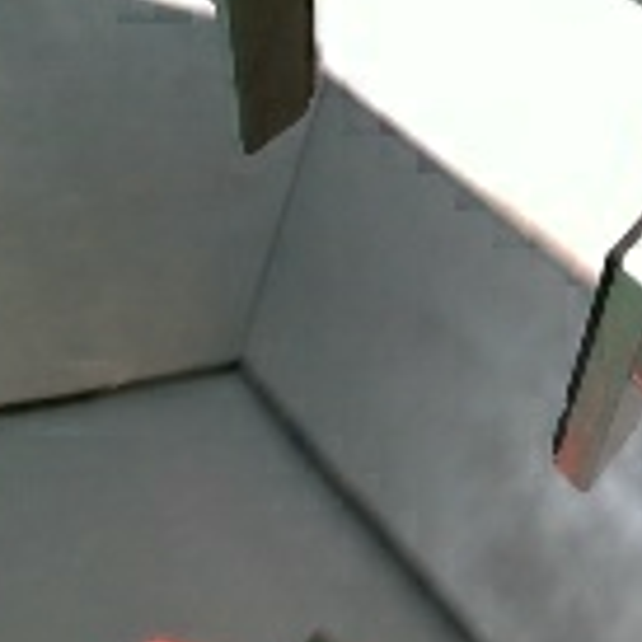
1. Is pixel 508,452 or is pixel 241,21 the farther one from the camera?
Looks like pixel 508,452.
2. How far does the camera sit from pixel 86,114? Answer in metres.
About 0.498 meters from the camera.
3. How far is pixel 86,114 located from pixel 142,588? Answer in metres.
Roughly 0.242 meters.
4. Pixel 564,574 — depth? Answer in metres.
Its depth is about 0.437 meters.
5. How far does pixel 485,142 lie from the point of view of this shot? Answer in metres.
Its depth is about 0.667 meters.
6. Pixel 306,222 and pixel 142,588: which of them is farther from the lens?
Pixel 306,222 is the farther one.
